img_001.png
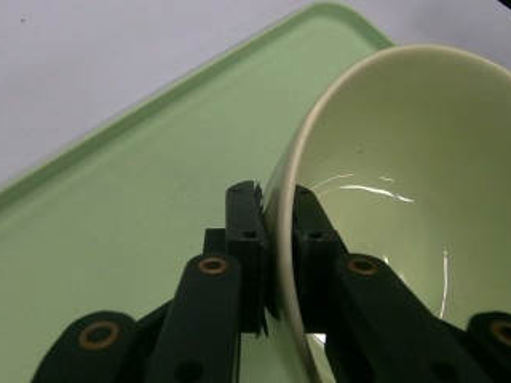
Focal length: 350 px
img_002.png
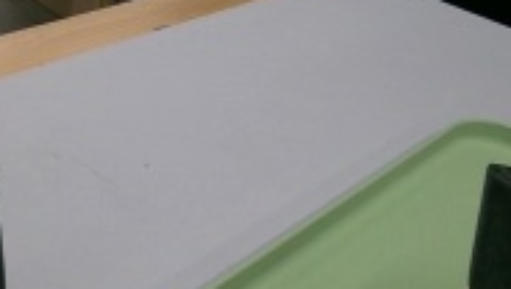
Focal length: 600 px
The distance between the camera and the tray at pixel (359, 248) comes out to 31.4 cm.
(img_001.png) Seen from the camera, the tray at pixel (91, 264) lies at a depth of 16.0 cm.
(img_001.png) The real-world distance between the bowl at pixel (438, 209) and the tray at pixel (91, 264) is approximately 15.8 cm.
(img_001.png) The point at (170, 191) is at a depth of 18.6 cm.
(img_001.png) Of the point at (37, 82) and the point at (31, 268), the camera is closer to the point at (31, 268).
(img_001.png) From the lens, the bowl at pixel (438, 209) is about 15.2 cm away.
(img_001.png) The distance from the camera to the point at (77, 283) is 15.5 cm.
